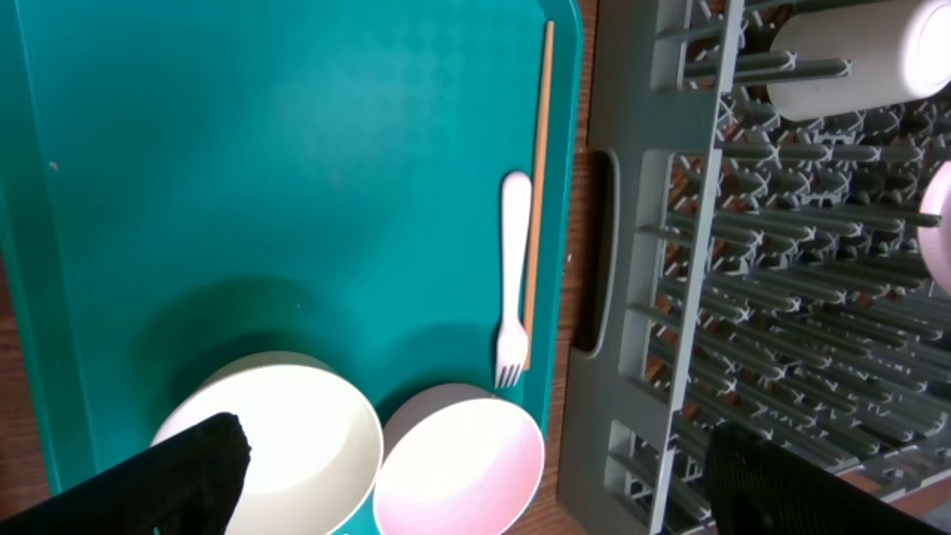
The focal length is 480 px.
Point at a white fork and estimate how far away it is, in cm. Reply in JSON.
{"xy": [516, 185], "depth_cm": 31.9}
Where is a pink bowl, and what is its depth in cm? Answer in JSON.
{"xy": [464, 443], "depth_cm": 36.1}
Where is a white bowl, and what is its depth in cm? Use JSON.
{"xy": [308, 418], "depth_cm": 30.2}
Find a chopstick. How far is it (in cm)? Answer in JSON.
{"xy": [550, 27], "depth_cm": 30.4}
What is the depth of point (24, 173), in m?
0.220
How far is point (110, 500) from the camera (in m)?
0.061
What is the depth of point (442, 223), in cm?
31.3
